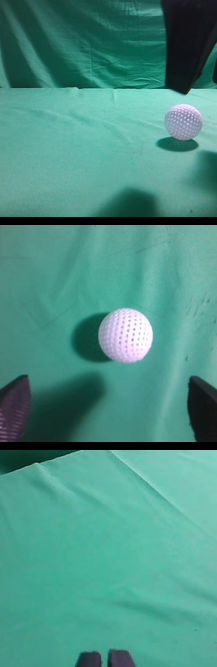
Q: Say the depth of the point at (x=113, y=613). [m] Just the number.
A: 0.431
Q: How much distance separates the camera from the point at (x=9, y=601) (m)? Just the number.
A: 0.465
Q: In this picture, how far from the camera is the point at (x=121, y=530) (m)? Just the number.
A: 0.546
Q: what's the real distance the point at (x=126, y=469) to the point at (x=113, y=613)
[m] Just the number.
A: 0.323
Q: What's the depth of the point at (x=21, y=478) in this frame (m)? Just the number.
A: 0.696
Q: Give me the direct distance from the point at (x=121, y=530) to the point at (x=9, y=601). [m] Just the number.
A: 0.181
Q: What depth would a depth sensor at the camera report for the point at (x=209, y=531) (m)? Just the number.
A: 0.522
